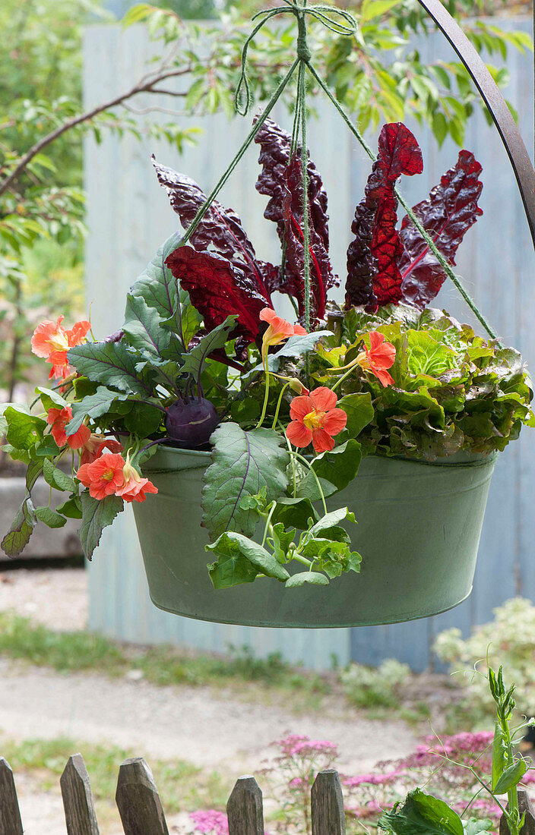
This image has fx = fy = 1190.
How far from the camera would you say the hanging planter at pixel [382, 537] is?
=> about 119.1 centimeters
